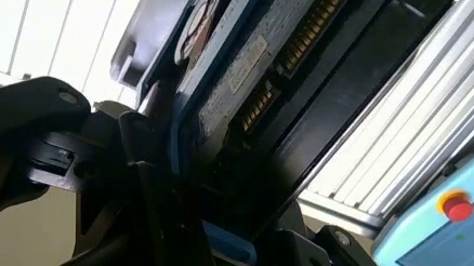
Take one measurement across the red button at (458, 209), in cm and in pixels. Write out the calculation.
True size ≈ 3.0 cm
Edge pixels: (448, 198), (467, 218)
Apparent size = sqrt((467 - 448)^2 + (218 - 198)^2) = 28 px
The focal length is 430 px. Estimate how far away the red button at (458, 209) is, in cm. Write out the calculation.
Distance from the camera = focal length * true size / apparent size = 430 * 3.0 / 28 = 46.1 cm
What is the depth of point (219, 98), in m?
0.119
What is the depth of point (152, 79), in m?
0.190
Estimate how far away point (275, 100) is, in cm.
10.2
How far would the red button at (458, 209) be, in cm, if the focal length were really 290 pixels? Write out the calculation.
Distance from the camera = focal length * true size / apparent size = 290 * 3.0 / 28 = 31.1 cm
